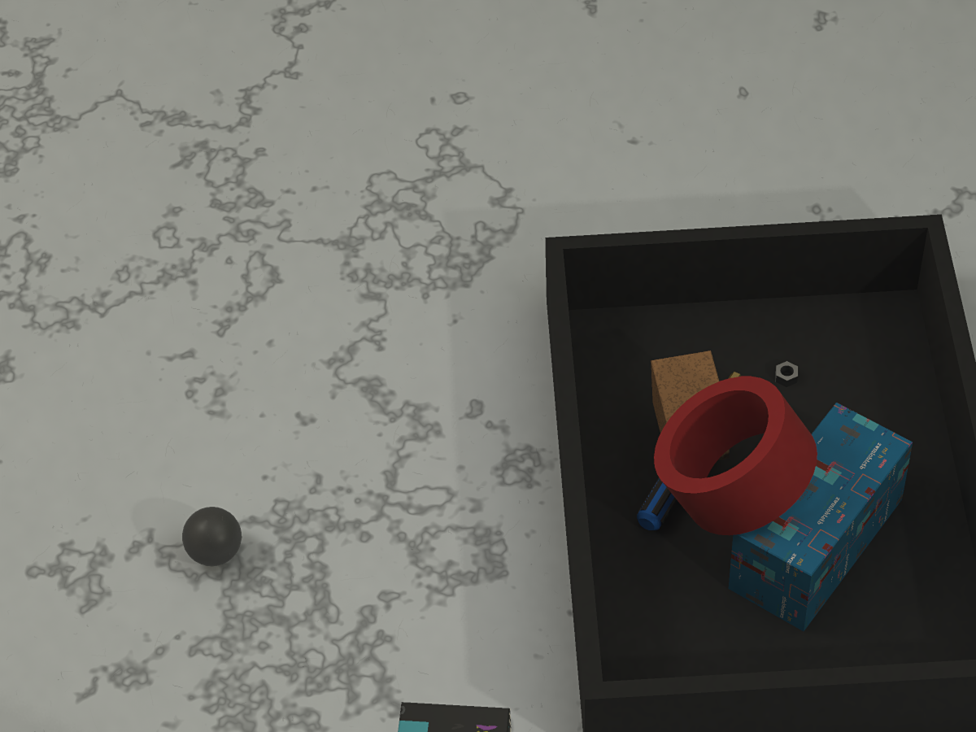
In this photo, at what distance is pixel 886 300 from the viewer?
1.784m

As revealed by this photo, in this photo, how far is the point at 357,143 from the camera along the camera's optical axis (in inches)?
75.26

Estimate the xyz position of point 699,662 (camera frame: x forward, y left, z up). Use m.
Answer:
(1.589, -0.146, -0.204)

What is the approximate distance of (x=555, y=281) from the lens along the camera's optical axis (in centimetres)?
171.3

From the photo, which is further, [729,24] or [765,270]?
[729,24]

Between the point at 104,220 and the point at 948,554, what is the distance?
723mm

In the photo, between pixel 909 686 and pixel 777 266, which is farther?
pixel 777 266

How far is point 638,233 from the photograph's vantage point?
1.740m

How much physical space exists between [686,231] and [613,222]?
12.0 cm

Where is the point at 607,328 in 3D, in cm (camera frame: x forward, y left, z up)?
(177.6, -9.2, 2.9)

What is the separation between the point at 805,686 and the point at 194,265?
62.6 cm

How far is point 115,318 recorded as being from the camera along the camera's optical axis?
5.914ft

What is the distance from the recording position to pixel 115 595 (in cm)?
164.2

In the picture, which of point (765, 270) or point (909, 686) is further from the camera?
point (765, 270)

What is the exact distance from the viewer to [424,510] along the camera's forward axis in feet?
5.510

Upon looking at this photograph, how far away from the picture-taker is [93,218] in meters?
1.869

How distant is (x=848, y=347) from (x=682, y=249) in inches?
5.86

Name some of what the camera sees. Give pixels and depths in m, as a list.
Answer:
- box (824, 520): 1.573 m
